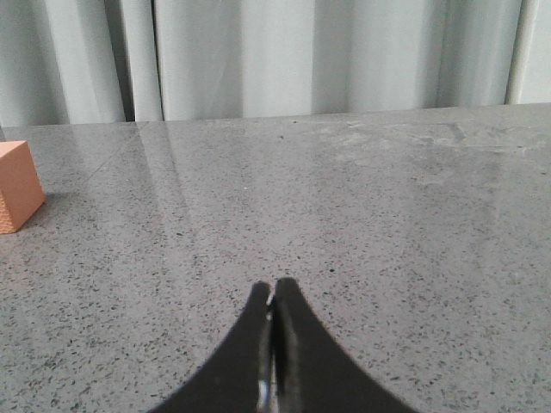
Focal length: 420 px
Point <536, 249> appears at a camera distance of 29.1 cm.
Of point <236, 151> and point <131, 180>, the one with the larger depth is point <236, 151>.
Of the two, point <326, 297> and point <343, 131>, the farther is point <343, 131>.
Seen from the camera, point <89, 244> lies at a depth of 32.5 cm.
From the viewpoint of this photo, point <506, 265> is 27.6 cm away.
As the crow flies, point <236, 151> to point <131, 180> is 13.0 cm.
